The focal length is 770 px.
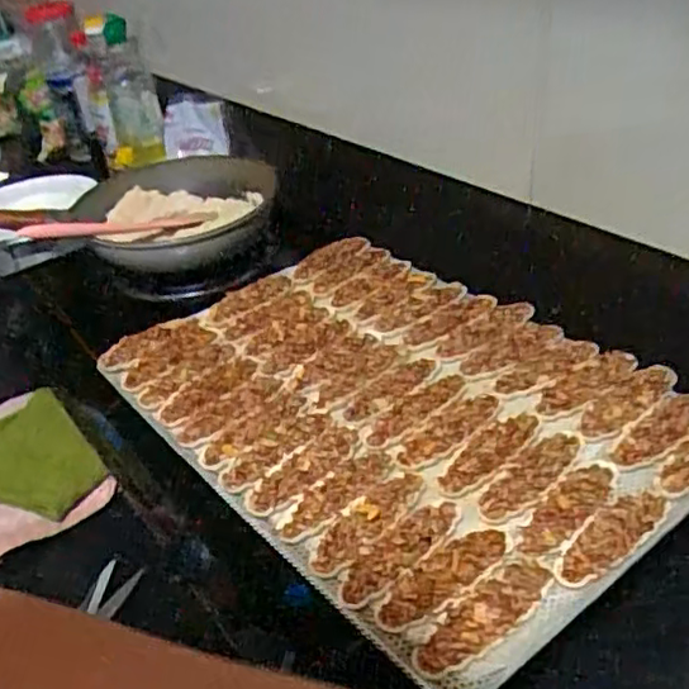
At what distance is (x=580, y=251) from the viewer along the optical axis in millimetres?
719

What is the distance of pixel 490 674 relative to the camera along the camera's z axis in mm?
429

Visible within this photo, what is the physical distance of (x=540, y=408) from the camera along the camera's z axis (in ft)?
1.97

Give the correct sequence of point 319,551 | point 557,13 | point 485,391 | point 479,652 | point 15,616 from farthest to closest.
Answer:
1. point 485,391
2. point 557,13
3. point 319,551
4. point 479,652
5. point 15,616

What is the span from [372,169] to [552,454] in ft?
1.50

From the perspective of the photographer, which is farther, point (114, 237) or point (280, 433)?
point (114, 237)

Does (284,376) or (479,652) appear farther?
(284,376)

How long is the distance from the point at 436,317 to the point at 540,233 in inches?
5.45

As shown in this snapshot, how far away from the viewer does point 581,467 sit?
548 millimetres

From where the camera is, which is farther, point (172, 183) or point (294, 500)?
point (172, 183)

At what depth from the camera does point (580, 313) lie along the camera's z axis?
70.9cm

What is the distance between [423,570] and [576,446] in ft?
0.54

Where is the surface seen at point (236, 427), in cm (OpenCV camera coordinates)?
(-8.6, 6.6, 60.7)

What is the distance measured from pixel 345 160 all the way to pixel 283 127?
0.20m

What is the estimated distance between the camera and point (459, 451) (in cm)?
56.2

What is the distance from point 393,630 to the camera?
457 mm

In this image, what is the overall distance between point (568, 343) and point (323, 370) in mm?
208

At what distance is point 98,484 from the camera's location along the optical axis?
28.83 inches

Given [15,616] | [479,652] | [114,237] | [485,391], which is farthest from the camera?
[114,237]

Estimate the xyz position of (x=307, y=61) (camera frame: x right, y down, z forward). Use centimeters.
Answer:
(-4.9, -36.8, 101.1)

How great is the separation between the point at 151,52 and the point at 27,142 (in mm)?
542

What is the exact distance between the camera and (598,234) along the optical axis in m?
0.71

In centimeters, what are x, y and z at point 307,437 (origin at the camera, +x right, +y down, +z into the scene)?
(-2.9, 7.2, 58.8)
